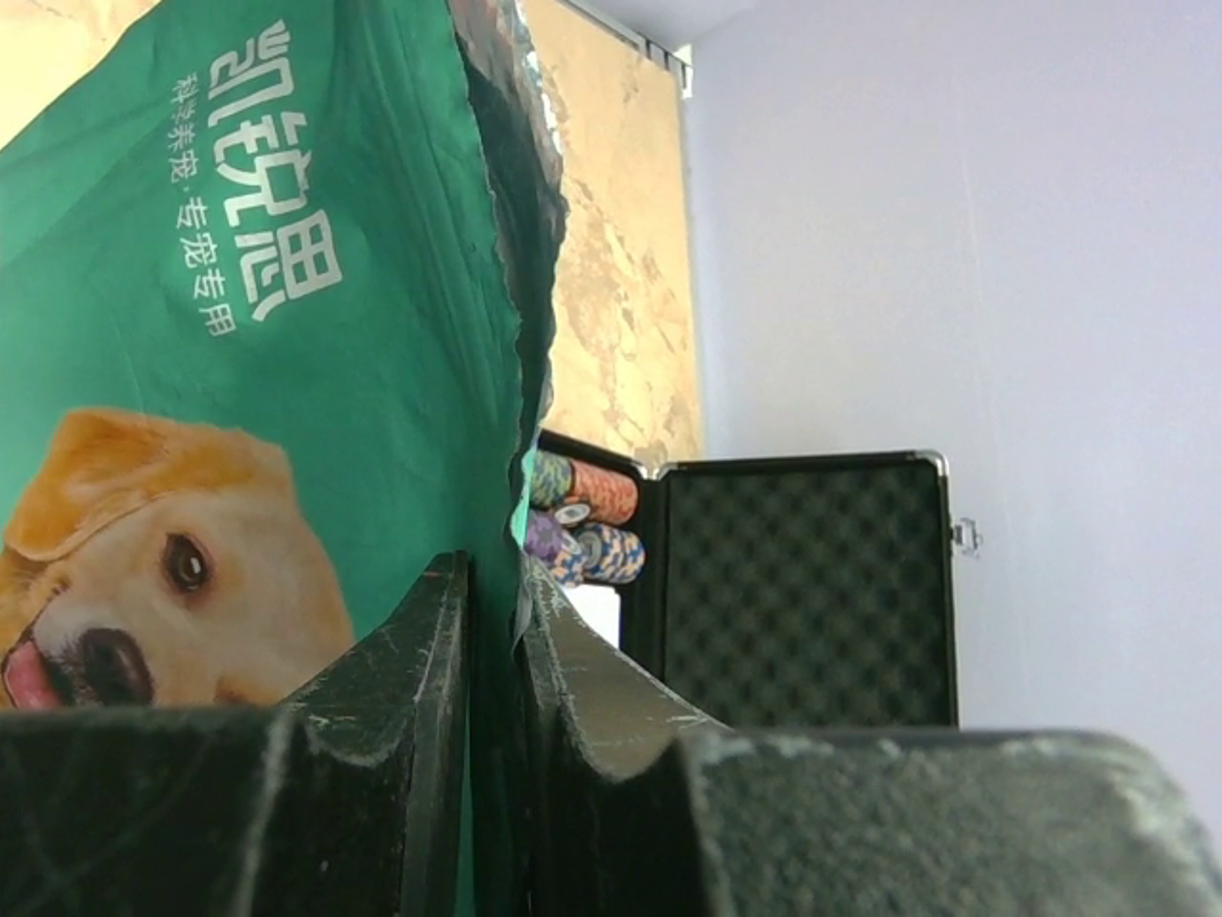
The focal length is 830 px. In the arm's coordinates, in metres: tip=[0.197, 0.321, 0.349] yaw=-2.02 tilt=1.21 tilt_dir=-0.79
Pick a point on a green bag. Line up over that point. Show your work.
Green bag: at (180, 373)
Going straight down, the gripper lands at: (18, 667)
Error right in the picture ≈ -0.040 m (measured in the arm's xy plane; from this camera angle, the point appears right of the landing spot)
Error up in the picture ≈ 0.052 m
Picture right, in the arm's axes = (cos(yaw), sin(yaw)) = (cos(-2.02), sin(-2.02)) = (-0.434, -0.901)
Picture up, in the arm's axes = (-sin(yaw), cos(yaw)) = (0.901, -0.434)
Move = error right × picture right + error up × picture up = -0.040 × (-0.434, -0.901) + 0.052 × (0.901, -0.434) = (0.064, 0.013) m
Target = tip + move = (0.197, 0.321) + (0.064, 0.013) = (0.261, 0.334) m
Distance to move = √(0.064² + 0.013²) = 0.065 m
Lined up already (within 0.02 m)? 0.065 ≥ 0.02, so no
